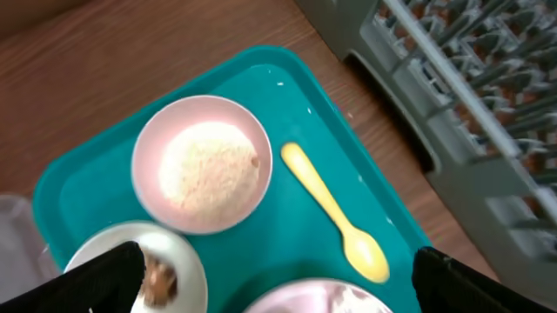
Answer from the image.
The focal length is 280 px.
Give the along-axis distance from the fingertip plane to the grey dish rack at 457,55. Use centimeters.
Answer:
25.6 centimeters more.
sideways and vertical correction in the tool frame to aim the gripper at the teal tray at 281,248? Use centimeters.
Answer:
In the gripper frame, pointing the fingers straight at the teal tray at 281,248 calls for a shift of 0.3 centimeters to the right and 13.1 centimeters down.
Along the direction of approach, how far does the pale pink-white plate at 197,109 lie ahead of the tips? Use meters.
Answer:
About 0.173 meters, forward only.
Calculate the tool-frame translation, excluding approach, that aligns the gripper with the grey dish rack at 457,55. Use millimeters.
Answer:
Move the gripper 196 millimeters to the right and 37 millimeters up.
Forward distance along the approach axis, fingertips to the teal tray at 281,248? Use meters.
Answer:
Something like 0.140 meters.
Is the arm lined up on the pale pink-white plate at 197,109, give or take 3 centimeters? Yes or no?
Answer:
no
